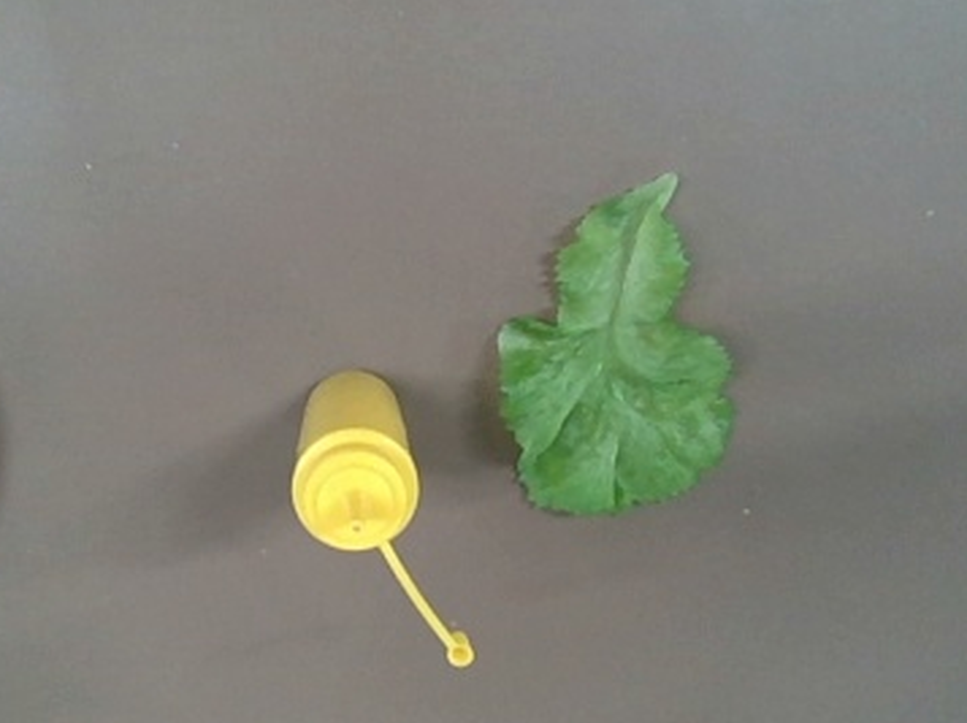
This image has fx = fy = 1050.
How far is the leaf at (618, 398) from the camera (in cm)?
54.2
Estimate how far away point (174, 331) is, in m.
0.519
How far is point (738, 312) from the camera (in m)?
0.521
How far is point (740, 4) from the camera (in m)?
0.492
